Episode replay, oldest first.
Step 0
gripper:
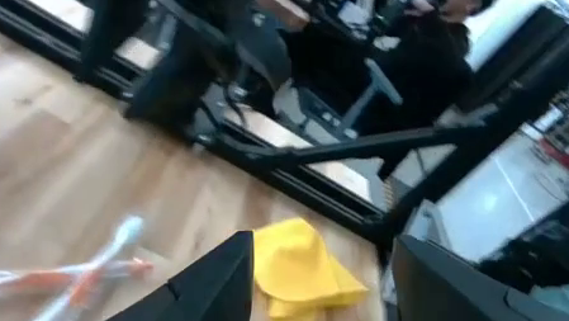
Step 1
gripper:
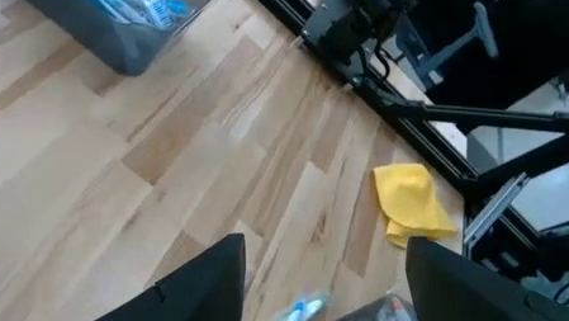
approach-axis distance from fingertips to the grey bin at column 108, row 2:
0.336 meters.
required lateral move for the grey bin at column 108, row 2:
Left.
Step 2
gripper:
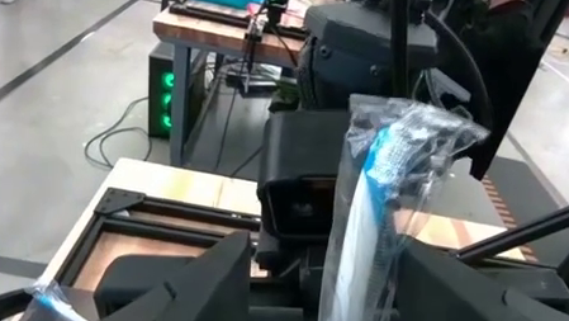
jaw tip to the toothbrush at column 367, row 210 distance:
0.022 meters.
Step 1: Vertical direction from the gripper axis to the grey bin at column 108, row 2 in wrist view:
Up.
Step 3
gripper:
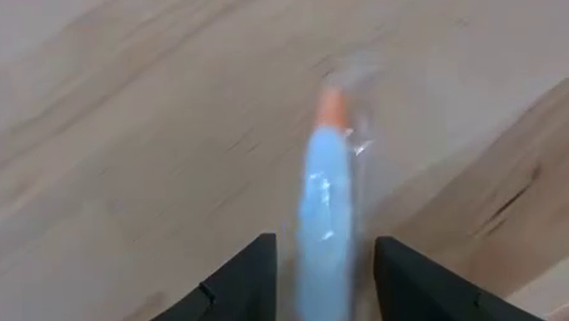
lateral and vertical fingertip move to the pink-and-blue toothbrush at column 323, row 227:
Left 0.000 meters / up 0.006 meters.
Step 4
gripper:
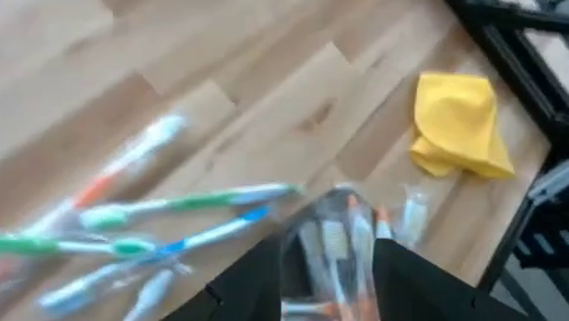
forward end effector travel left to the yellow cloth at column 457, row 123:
0.375 meters.
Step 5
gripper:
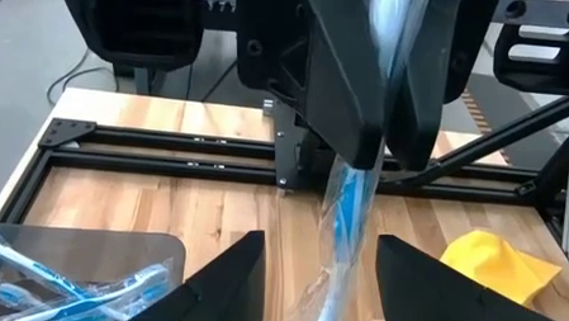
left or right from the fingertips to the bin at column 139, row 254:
Left.
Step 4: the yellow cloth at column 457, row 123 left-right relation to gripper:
Right.
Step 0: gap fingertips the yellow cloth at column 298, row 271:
0.361 meters.
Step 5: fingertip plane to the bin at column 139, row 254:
0.261 meters.
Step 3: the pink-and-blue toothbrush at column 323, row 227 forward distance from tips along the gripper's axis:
0.008 meters.
